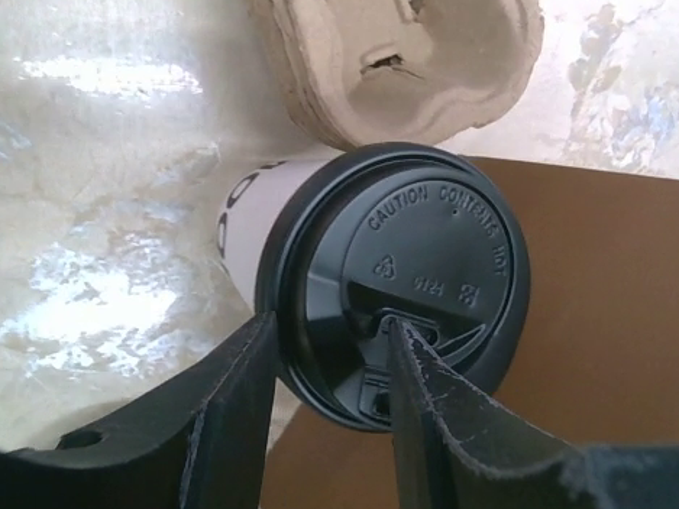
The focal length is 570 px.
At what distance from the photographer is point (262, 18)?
192 mm

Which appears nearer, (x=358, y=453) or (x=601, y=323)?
(x=601, y=323)

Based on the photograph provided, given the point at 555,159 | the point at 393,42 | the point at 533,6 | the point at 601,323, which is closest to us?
the point at 601,323

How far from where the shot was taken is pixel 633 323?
0.187m

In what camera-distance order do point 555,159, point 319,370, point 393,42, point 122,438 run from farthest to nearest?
point 555,159
point 393,42
point 319,370
point 122,438

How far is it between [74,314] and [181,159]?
0.256 ft

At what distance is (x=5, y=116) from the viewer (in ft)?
0.693

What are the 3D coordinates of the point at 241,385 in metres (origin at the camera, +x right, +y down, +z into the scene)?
(-0.017, 0.023, 0.101)

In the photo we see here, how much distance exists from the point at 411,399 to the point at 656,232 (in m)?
0.149

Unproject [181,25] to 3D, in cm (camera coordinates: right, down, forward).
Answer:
(-6.5, -9.5, 23.1)

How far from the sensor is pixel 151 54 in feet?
0.750

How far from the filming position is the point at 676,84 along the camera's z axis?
1.255ft

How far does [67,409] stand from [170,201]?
99 mm

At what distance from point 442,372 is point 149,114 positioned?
0.181 m

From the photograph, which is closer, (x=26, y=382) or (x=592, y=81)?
(x=26, y=382)

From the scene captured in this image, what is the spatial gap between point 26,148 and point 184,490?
191 mm

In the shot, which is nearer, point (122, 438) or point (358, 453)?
point (122, 438)

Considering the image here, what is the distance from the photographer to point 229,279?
0.265 metres

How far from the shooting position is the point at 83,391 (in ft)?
0.809

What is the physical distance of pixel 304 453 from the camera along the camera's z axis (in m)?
0.281

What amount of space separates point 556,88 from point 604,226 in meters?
0.151

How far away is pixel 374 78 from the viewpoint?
23.4cm

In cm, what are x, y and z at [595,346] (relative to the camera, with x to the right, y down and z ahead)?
(8.9, 3.2, 19.4)
